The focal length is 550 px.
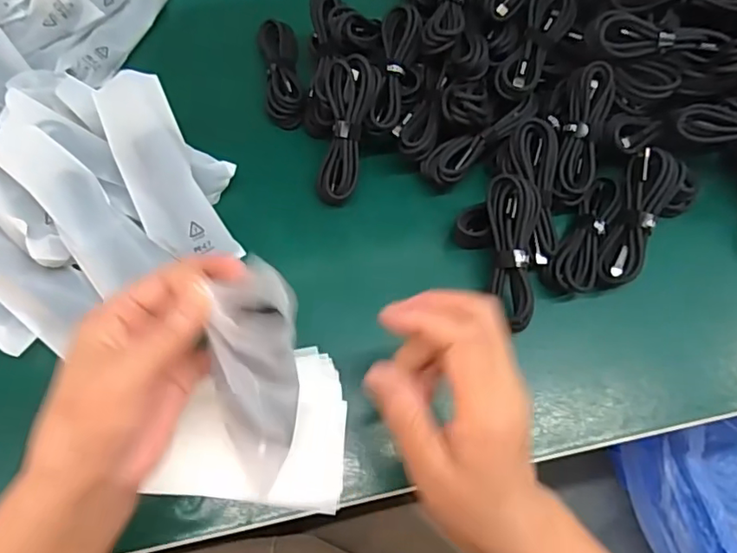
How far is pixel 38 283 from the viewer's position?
14.31 inches

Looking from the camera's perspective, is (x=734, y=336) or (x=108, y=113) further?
(x=734, y=336)

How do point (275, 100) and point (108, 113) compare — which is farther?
point (275, 100)

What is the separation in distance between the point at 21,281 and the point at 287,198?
0.676ft

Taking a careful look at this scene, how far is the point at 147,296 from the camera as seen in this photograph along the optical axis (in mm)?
270

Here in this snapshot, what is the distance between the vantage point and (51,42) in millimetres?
449

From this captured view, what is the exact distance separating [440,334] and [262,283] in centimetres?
9.3

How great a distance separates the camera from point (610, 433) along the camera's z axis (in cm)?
40.0

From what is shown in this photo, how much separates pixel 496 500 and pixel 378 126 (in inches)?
11.04

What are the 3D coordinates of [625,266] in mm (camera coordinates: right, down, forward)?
(188, -8, 429)

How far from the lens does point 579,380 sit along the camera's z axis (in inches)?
16.23

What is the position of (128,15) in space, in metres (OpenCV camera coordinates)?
(-0.221, -0.240, 0.476)

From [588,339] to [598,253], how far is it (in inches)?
2.56

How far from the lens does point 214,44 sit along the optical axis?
19.39 inches

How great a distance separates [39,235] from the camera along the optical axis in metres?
0.355

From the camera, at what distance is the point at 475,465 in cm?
26.7

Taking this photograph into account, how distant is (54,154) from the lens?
36.8 cm

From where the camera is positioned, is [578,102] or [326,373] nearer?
[326,373]

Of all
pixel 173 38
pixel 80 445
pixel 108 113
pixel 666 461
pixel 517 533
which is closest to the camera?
pixel 80 445

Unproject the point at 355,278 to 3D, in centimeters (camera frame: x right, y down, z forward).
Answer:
(-1.2, 0.1, 43.4)

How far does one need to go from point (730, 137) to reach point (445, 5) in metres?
0.237

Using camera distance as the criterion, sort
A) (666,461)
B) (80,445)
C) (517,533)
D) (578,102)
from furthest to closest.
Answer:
(666,461), (578,102), (517,533), (80,445)

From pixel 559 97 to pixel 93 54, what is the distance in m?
0.397
